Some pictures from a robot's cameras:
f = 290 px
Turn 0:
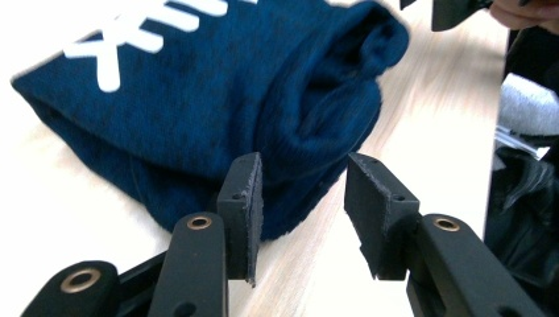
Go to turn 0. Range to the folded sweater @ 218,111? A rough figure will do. That's 15 centimeters.
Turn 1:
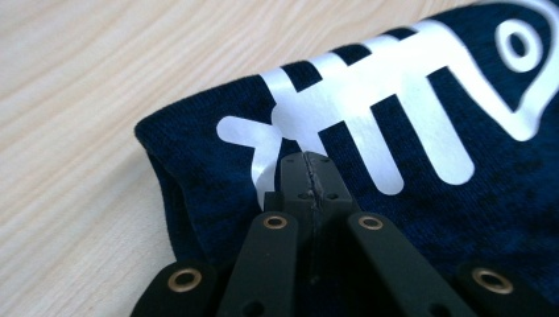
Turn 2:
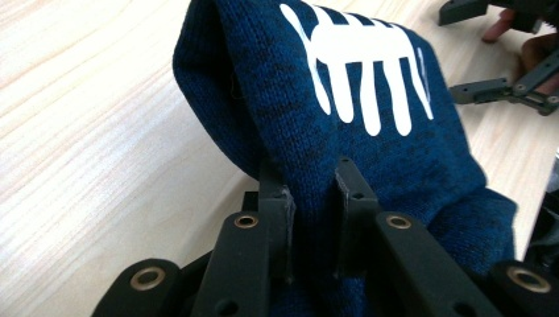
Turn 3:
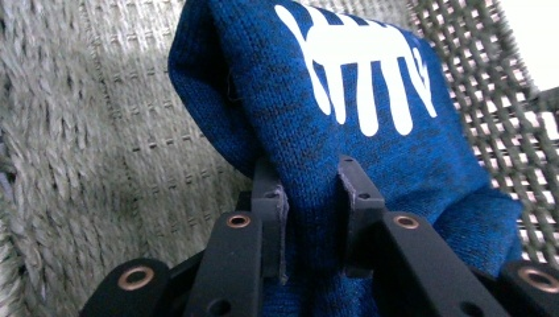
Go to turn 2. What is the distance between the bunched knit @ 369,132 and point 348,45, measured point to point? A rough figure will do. Approximately 4 centimeters.
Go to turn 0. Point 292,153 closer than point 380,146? Yep
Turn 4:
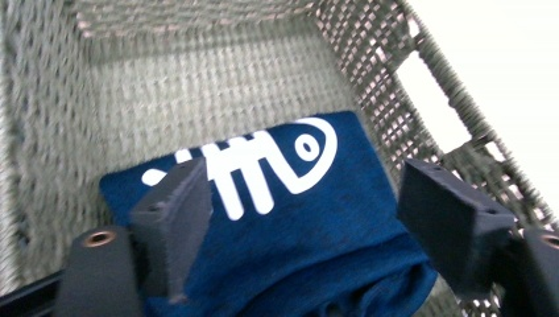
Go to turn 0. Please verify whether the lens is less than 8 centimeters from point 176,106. Nope
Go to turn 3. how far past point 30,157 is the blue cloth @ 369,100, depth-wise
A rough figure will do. Approximately 6 centimeters.
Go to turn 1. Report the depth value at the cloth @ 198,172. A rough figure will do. Roughly 9 centimeters.
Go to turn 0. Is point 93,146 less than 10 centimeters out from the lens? Nope
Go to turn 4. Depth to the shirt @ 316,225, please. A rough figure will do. Somewhere near 20 centimeters.
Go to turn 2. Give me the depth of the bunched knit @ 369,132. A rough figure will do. 14 centimeters or so.
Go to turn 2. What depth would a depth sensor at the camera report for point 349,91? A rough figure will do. Looks like 13 centimeters.
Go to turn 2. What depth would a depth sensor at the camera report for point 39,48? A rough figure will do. Point 39,48 sits about 18 centimeters away.
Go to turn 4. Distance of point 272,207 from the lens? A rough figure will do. Somewhere near 21 centimeters.
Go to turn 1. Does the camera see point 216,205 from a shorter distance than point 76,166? Yep
